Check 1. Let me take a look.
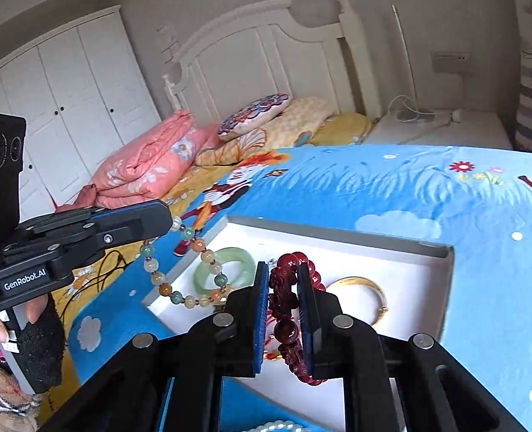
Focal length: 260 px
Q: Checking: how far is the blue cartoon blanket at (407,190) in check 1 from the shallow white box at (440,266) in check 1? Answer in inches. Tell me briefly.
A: Around 5.8 inches.
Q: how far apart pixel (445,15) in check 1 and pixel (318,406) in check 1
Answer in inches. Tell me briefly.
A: approx 45.4 inches
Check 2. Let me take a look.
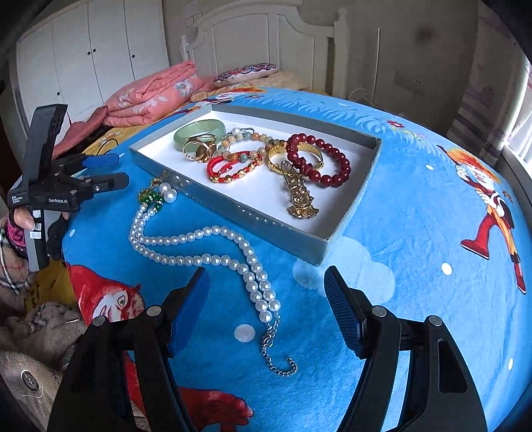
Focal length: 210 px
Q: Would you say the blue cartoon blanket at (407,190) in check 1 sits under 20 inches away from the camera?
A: Yes
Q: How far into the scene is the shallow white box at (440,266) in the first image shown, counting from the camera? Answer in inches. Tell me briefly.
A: Estimated at 7.7 inches.
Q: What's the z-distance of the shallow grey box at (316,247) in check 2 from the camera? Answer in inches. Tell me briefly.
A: 4.8 inches, roughly.
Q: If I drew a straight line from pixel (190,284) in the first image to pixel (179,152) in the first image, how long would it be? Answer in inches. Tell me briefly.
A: About 40.2 inches apart.
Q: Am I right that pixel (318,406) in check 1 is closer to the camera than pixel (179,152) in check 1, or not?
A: Yes
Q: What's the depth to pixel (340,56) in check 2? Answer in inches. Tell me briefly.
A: Around 30.7 inches.
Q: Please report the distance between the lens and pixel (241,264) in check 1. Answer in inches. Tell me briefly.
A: The camera is 12.1 inches from pixel (241,264) in check 1.
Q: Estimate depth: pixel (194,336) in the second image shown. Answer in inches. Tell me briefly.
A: 4.3 inches from the camera.
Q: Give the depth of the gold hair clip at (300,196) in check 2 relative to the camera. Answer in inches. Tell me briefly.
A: Roughly 6.8 inches from the viewpoint.
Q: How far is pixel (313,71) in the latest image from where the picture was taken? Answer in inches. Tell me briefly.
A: Looks like 37.3 inches.
